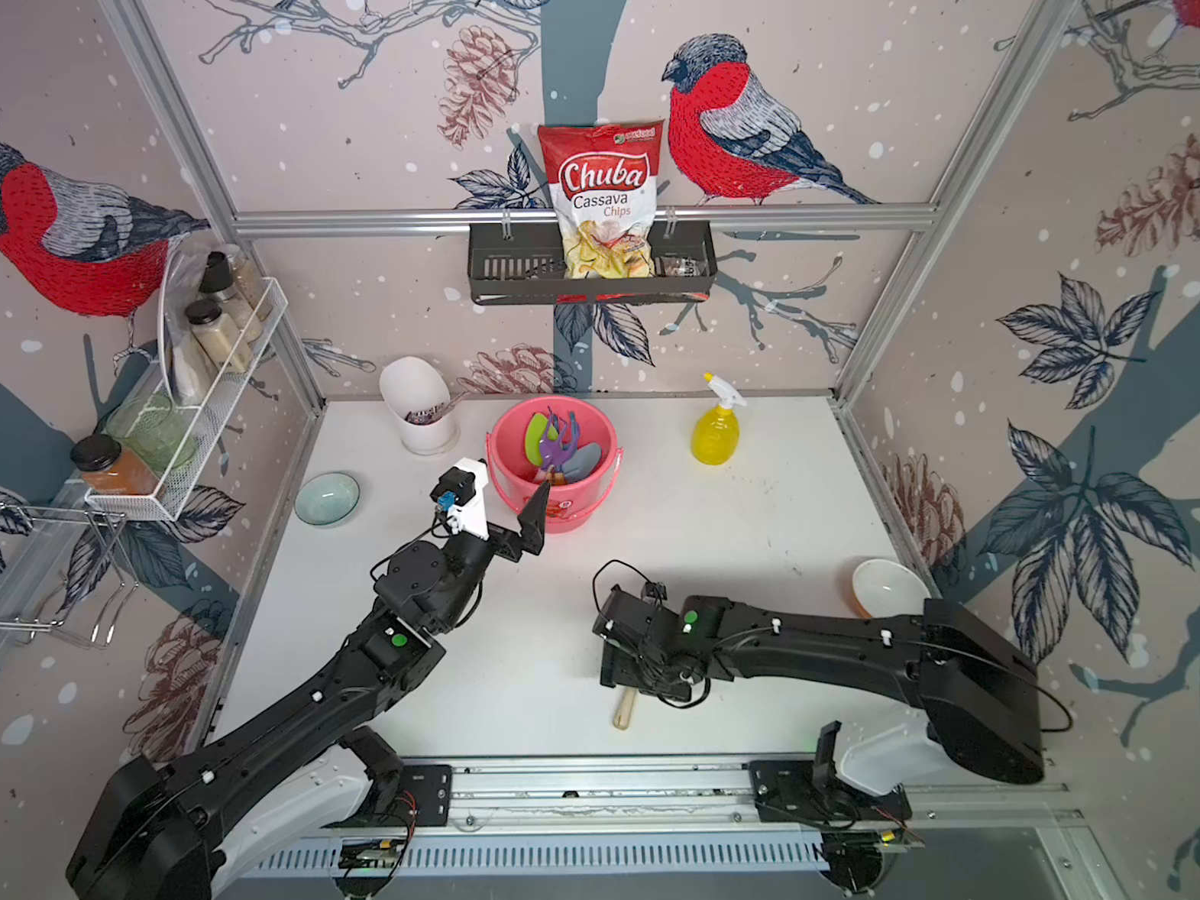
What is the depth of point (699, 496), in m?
1.10
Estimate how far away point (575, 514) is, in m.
0.93
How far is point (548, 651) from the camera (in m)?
0.89
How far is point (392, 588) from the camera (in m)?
0.54
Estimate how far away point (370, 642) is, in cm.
57.3
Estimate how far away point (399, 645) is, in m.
0.58
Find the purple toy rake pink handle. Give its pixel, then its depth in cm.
(561, 436), 97.9 cm
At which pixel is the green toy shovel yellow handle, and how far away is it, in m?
(532, 436), 0.998 m
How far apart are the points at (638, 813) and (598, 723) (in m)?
0.12
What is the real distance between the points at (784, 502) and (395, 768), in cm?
79.4
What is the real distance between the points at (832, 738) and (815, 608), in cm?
28.1
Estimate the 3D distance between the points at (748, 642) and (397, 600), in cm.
34.3
